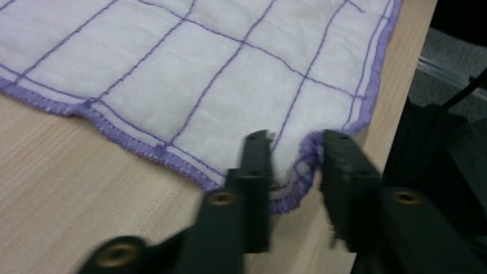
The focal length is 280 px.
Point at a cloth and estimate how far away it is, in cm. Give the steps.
Pixel: (193, 62)
Edge pixels: (8, 95), (375, 95)
Apparent span = 375 − 8 = 367 px
Real span ≈ 19.8 cm
Depth = focal length × real span ÷ apparent span = 280 × 19.8 ÷ 367 = 15.1 cm
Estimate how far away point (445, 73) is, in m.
1.14
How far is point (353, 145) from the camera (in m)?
0.09
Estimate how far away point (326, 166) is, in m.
0.10
